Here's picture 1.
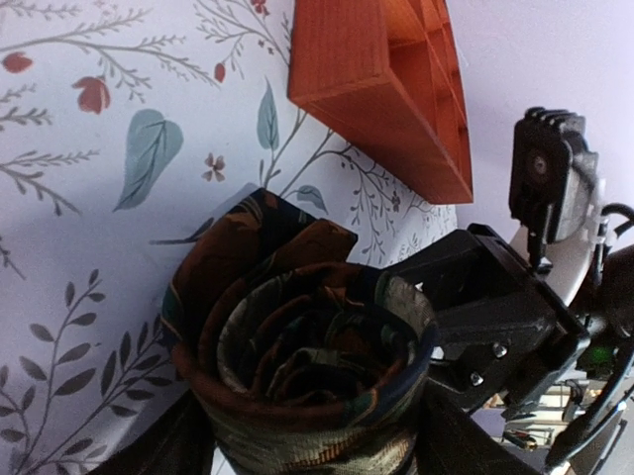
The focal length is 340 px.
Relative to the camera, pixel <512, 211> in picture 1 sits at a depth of 140 mm.
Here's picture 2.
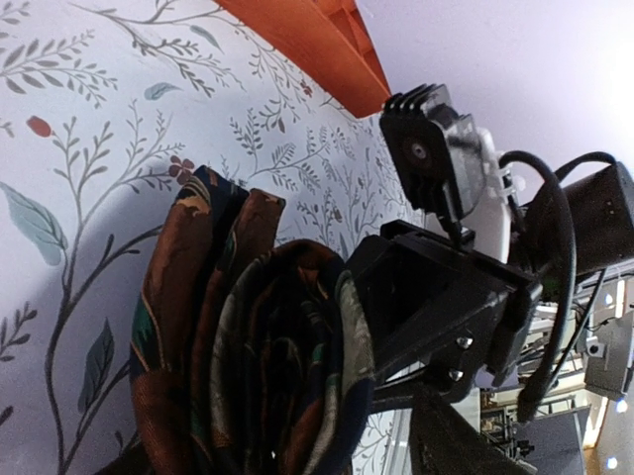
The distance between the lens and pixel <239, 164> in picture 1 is 124 mm.
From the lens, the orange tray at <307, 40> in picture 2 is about 241 mm away.
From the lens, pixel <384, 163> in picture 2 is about 432 mm away.
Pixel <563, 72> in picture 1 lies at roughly 371 mm from the camera.
